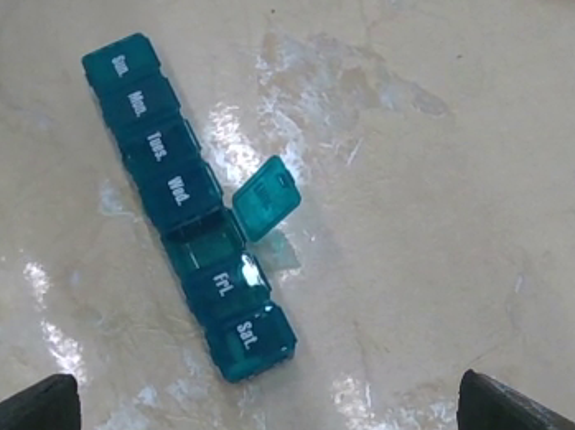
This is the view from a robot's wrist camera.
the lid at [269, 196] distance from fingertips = 7 in.
